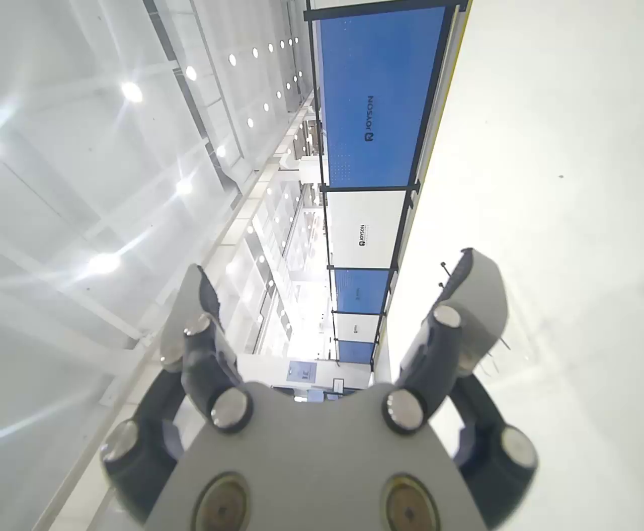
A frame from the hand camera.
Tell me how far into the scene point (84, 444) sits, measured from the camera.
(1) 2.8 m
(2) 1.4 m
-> (1) 2.8 m
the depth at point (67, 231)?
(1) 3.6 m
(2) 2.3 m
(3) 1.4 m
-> (2) 2.3 m
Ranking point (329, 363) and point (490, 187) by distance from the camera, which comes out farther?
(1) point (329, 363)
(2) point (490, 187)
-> (1) point (329, 363)
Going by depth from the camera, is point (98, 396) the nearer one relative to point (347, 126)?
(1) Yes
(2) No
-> (2) No
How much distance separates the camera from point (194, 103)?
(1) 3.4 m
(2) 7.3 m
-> (1) 3.4 m
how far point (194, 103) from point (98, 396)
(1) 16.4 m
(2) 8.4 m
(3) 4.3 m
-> (3) 4.3 m
